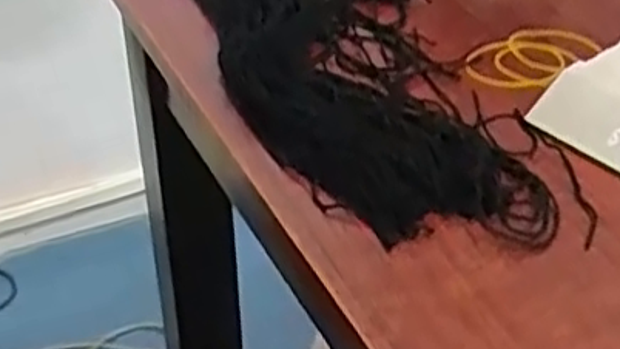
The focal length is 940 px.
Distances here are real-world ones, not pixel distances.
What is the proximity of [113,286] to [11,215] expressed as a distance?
0.620 ft

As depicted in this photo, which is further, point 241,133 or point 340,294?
point 241,133

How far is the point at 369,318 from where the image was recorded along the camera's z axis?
328mm

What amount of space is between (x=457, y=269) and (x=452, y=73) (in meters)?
0.144

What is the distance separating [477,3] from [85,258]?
1009 millimetres

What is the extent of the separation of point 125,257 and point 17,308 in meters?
0.178

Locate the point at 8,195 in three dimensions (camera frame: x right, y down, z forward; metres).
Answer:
(-0.448, 0.031, 1.386)

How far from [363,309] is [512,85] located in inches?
7.09

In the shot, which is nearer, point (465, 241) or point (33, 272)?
point (465, 241)

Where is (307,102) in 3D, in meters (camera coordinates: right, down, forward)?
(-0.001, -0.032, 0.414)

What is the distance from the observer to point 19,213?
1.423 metres

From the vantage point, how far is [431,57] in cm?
49.2

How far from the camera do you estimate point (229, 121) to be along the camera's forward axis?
0.440 metres

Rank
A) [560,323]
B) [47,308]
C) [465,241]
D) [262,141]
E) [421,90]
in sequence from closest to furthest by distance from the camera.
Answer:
[560,323], [465,241], [262,141], [421,90], [47,308]

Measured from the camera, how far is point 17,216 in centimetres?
142.9

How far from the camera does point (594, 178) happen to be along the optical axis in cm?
40.2

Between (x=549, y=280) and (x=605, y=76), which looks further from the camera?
(x=605, y=76)

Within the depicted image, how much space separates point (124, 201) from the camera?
152.3 cm

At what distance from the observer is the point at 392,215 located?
1.223 feet

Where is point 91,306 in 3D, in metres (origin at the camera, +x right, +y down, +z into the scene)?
(-0.333, 0.201, 1.428)

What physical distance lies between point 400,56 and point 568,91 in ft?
0.286

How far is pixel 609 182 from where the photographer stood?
1.316ft

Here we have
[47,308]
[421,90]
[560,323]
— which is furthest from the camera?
[47,308]
